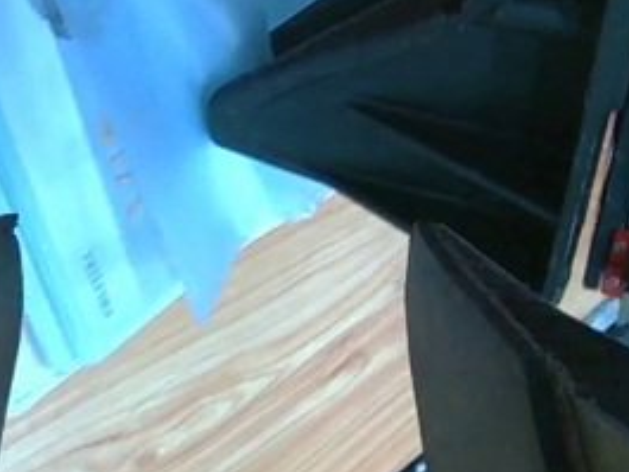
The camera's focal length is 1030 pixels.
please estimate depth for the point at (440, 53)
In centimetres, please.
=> roughly 17.4 centimeters
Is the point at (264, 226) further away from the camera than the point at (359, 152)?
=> yes
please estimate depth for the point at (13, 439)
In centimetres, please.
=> roughly 23.0 centimeters
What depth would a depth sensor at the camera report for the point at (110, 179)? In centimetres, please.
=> roughly 20.8 centimeters
